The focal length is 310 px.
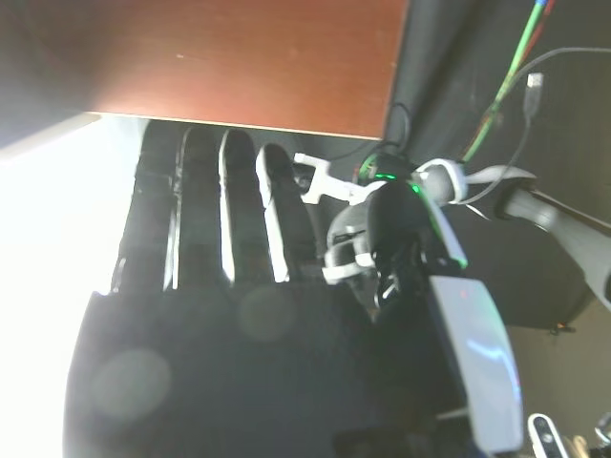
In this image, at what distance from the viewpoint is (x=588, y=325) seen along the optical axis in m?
1.018

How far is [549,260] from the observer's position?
2.899 feet

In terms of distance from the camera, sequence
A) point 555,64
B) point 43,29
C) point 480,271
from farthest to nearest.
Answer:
point 480,271
point 555,64
point 43,29

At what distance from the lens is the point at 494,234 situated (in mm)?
847

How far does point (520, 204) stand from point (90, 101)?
1.944ft

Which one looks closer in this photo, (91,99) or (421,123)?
(91,99)

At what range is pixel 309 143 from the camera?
2.302 ft

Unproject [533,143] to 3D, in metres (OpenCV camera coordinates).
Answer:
(0.553, -0.251, 0.716)

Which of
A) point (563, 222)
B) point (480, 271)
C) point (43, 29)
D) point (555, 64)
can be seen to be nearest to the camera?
point (43, 29)

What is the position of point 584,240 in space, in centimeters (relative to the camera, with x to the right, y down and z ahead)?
(38.4, -0.7, 40.0)

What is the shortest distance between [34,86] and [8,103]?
2.8 centimetres

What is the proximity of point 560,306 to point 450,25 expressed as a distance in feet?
3.169

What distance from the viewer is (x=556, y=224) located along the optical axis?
45.0 centimetres

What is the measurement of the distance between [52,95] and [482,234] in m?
0.941

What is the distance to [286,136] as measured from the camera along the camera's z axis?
0.693 metres

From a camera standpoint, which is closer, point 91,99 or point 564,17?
point 91,99

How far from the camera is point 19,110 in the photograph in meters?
0.201

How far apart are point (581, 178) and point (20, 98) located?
3.573 ft

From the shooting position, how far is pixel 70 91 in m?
0.239

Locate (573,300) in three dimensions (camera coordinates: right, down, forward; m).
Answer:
(0.890, 0.180, 0.971)

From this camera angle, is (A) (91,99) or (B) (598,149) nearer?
(A) (91,99)

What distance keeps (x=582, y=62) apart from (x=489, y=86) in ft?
0.651

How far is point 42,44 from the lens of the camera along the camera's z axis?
0.687 ft
